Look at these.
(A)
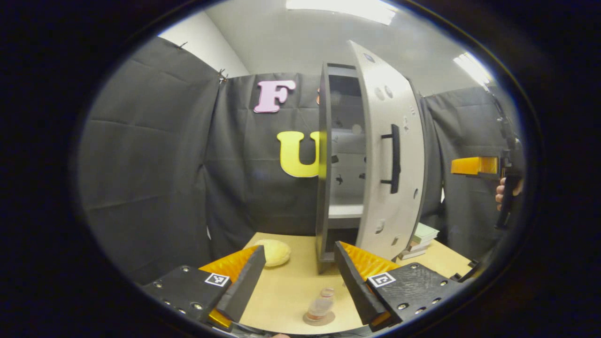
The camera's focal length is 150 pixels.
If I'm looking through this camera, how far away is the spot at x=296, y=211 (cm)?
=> Depth: 90.9 centimetres.
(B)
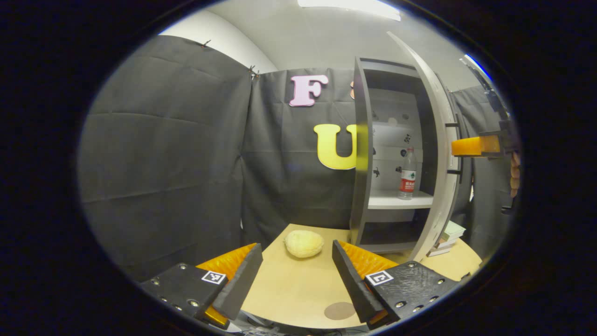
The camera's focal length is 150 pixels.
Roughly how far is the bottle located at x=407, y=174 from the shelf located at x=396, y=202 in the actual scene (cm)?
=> I get 13.3 centimetres.
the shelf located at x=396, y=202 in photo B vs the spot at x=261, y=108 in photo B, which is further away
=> Probably the spot at x=261, y=108 in photo B.
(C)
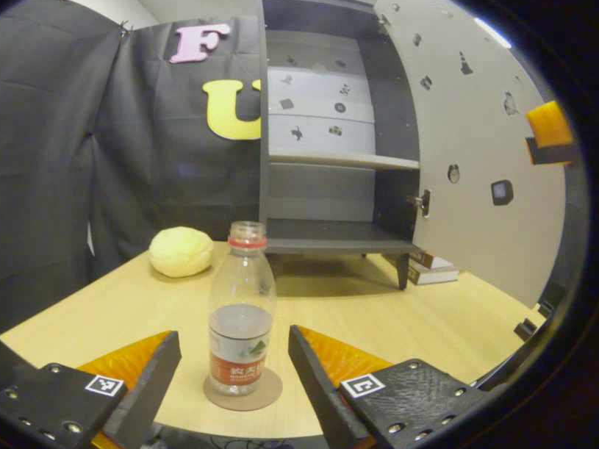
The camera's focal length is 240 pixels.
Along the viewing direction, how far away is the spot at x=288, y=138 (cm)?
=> Depth: 70.8 centimetres.
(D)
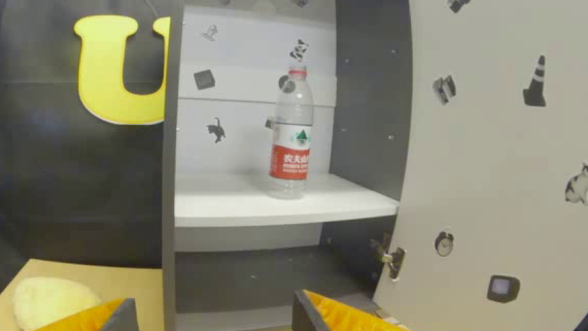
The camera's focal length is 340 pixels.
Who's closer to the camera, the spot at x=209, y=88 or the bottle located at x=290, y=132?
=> The bottle located at x=290, y=132 is closer.
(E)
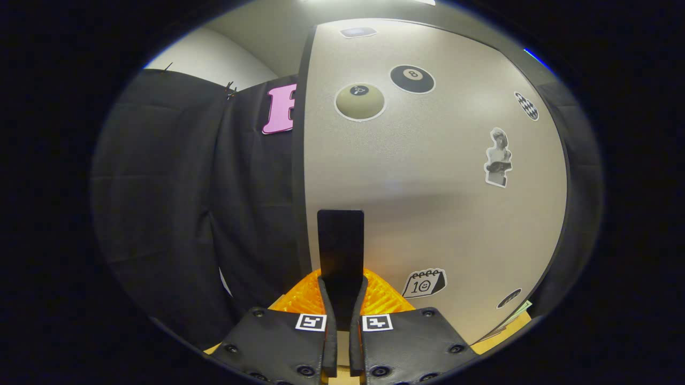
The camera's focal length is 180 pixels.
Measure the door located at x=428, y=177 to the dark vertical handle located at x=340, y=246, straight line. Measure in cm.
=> Estimated: 9.7 centimetres.
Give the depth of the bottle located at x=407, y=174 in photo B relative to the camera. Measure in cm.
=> It's 47.4 centimetres away.
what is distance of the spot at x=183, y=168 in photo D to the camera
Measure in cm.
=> Looks like 65.8 centimetres.
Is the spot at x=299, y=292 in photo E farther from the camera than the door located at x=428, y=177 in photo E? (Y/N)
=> N
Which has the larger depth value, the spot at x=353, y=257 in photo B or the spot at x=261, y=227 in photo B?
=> The spot at x=261, y=227 in photo B is more distant.
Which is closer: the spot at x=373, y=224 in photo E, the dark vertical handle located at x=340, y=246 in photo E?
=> Closer: the dark vertical handle located at x=340, y=246 in photo E
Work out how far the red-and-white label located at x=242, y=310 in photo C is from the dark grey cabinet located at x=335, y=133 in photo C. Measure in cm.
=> About 70.7 centimetres apart.
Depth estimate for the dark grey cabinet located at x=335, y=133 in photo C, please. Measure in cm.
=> The dark grey cabinet located at x=335, y=133 in photo C sits about 72.5 centimetres away.
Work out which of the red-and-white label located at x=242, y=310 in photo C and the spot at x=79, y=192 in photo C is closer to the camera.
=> The red-and-white label located at x=242, y=310 in photo C sits closer.
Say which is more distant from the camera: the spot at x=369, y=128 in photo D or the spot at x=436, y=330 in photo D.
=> Farther: the spot at x=369, y=128 in photo D
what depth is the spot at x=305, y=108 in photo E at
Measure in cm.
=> About 14.4 centimetres from the camera.
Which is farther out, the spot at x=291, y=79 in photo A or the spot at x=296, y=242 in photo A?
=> The spot at x=291, y=79 in photo A is deeper.
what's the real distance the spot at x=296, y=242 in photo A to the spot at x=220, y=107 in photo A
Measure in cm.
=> 121.4 centimetres or so.
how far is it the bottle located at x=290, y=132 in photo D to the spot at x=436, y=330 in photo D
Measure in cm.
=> Close to 42.6 centimetres.
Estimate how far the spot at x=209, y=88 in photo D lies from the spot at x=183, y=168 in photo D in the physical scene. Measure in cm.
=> My estimate is 19.9 centimetres.
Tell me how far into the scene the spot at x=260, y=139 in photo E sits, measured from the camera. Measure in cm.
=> It's roughly 51.7 centimetres from the lens.
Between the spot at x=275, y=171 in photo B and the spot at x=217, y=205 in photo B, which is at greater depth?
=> the spot at x=275, y=171 in photo B
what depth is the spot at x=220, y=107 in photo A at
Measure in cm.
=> 94.2 centimetres, roughly.
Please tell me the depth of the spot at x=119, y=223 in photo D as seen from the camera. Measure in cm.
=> The camera is 74.9 centimetres from the spot at x=119, y=223 in photo D.
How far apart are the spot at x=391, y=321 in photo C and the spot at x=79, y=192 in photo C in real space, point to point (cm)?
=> The distance is about 111.6 centimetres.
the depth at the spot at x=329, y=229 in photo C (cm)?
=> It's roughly 63.8 centimetres from the lens.
